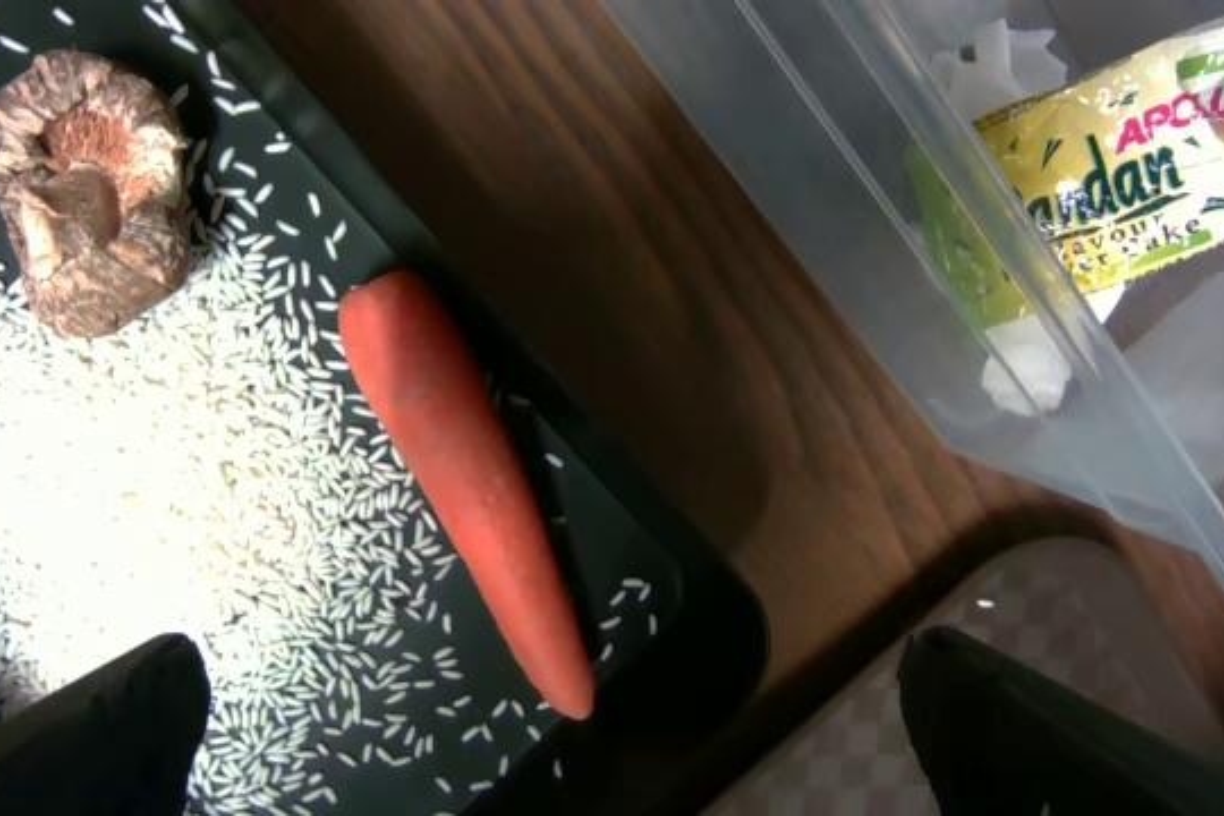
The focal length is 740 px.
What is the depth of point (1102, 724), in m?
0.067
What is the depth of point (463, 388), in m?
0.188
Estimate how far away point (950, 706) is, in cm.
8.5
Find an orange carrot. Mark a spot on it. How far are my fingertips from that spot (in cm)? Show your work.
Where the fingertips would meet: at (549, 669), depth: about 9.5 cm
Orange carrot: at (411, 363), depth: about 18.2 cm
Forward = object depth - fingertip depth = 18.2 - 9.5 = 8.7 cm
Right of the fingertips: about -3.5 cm
Down from the fingertips: about -4.5 cm
Straight-line distance = sqrt(forward^2 + right^2 + down^2) = sqrt(8.7^2 + (-3.5)^2 + (-4.5)^2) = 10.4 cm
